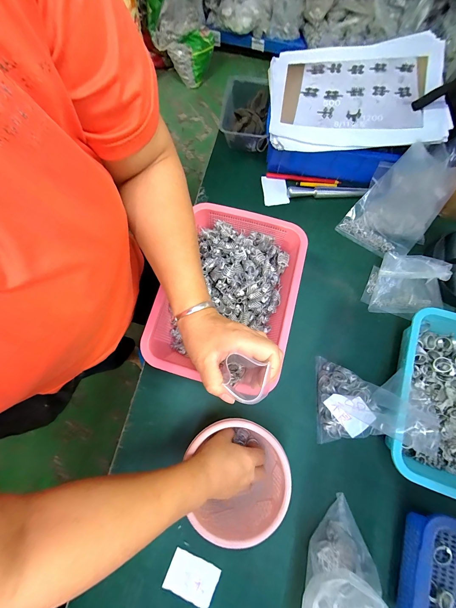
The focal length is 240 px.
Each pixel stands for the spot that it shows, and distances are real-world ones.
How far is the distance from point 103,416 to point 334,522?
104.3cm

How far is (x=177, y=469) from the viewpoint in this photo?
29.4 cm

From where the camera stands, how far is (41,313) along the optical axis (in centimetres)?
19.1

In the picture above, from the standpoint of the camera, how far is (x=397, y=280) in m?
0.444

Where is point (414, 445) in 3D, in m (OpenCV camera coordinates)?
(0.298, 0.227, 0.387)

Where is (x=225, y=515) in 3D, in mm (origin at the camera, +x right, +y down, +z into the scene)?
(-4, 311, 355)

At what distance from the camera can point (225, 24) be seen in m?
1.763

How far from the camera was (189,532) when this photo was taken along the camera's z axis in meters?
0.391

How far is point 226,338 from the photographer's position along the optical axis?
0.245 m

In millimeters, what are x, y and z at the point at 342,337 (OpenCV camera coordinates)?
(218, 64, 461)

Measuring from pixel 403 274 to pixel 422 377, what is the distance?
17.7 centimetres

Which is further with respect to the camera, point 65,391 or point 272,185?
point 272,185

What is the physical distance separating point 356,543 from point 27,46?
0.645 m

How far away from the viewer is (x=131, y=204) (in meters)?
0.263

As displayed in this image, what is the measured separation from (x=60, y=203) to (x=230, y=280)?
271 millimetres

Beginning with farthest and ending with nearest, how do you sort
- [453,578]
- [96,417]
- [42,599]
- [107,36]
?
[96,417], [453,578], [42,599], [107,36]

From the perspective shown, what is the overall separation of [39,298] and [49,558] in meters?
0.193

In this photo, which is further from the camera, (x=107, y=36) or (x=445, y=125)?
(x=445, y=125)

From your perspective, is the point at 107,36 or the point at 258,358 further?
the point at 258,358

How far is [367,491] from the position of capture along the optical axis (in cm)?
40.8

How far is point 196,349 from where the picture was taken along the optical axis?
10.09 inches

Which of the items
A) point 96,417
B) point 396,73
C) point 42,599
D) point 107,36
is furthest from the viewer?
point 96,417

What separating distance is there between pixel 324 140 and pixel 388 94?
0.148 meters
